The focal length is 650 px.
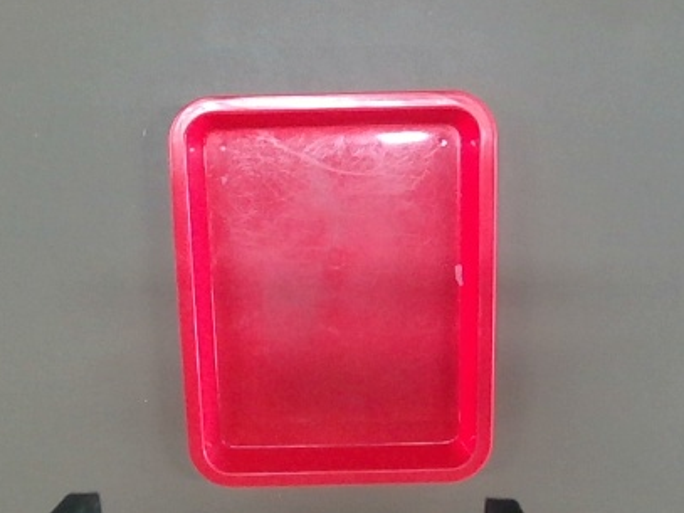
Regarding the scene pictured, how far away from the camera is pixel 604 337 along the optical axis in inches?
22.78

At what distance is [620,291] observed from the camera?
573mm

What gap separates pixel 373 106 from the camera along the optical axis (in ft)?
1.76

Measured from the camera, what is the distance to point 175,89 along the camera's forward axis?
21.73 inches

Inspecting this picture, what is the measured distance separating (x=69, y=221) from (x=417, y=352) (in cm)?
32.7

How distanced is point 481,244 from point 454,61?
0.15 metres

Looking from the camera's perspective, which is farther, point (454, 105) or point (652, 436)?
point (652, 436)

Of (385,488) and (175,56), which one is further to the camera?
(385,488)

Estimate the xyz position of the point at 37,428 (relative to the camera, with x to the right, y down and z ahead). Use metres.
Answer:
(-0.280, 0.158, 0.591)

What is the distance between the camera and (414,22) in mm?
544

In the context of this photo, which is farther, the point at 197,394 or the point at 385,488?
the point at 385,488

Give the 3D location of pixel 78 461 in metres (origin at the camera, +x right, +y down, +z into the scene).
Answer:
(-0.245, 0.190, 0.595)

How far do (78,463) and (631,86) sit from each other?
1.949 ft

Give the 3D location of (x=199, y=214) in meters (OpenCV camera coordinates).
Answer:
(-0.121, -0.035, 0.552)

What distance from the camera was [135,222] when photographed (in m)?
0.57

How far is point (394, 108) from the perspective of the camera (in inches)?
21.11

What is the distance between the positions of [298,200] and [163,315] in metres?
0.16

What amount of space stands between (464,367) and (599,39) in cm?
30.1

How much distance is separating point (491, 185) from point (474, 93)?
8.0cm

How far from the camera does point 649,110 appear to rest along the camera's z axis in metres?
0.55

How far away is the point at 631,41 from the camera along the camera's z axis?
21.49 inches
